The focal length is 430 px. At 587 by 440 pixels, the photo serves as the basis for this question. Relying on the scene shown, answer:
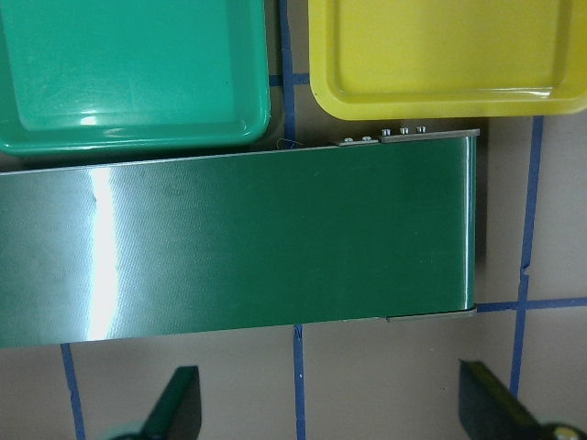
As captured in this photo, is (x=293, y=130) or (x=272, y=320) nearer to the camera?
(x=272, y=320)

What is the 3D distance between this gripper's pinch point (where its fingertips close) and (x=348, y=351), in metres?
0.310

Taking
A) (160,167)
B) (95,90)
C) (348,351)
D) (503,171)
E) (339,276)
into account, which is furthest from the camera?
(348,351)

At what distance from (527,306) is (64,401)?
50.7 centimetres

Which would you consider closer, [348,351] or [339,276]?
[339,276]

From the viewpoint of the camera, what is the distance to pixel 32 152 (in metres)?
0.375

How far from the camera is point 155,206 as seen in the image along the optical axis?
0.346m

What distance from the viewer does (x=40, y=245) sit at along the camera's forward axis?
1.145ft

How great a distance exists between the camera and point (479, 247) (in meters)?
0.433

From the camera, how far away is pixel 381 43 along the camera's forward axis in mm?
383

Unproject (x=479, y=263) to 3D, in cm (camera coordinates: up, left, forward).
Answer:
(-4.5, -18.8, 43.7)

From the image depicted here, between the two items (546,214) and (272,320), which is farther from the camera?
(546,214)

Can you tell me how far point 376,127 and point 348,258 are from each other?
0.427 ft

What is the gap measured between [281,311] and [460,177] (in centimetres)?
18.7

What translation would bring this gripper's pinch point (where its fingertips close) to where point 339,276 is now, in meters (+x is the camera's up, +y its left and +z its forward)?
(0.010, -0.026, 0.202)

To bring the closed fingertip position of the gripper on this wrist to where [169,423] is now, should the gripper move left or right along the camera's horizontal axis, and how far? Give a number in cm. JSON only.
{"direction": "left", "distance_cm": 4.5}

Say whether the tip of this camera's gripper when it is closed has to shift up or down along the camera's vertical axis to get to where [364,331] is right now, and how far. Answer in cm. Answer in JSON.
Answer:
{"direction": "down", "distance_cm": 6.0}

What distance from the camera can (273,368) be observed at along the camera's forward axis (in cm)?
45.7

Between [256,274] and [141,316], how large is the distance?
0.105 meters

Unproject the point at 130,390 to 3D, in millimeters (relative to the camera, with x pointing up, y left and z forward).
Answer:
(-184, 177, 459)

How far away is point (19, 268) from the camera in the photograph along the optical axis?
352 mm

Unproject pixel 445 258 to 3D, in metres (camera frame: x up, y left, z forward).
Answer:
(-0.033, -0.127, 0.361)

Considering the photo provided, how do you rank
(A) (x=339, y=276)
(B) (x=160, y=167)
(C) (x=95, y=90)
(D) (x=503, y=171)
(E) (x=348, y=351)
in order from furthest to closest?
(E) (x=348, y=351) → (D) (x=503, y=171) → (C) (x=95, y=90) → (A) (x=339, y=276) → (B) (x=160, y=167)

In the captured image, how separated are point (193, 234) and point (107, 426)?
276 mm

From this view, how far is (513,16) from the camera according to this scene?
38.0cm

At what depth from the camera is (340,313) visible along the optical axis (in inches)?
14.52

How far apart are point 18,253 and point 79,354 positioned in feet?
0.493
